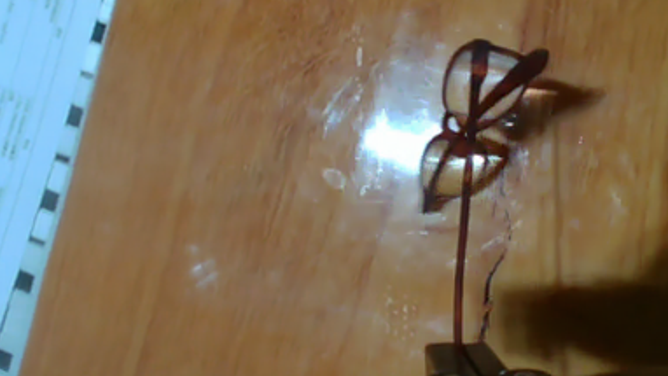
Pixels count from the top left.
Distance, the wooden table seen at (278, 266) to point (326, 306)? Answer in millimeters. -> About 30mm
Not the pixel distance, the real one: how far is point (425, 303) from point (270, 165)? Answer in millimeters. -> About 99mm
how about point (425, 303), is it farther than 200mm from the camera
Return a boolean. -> True
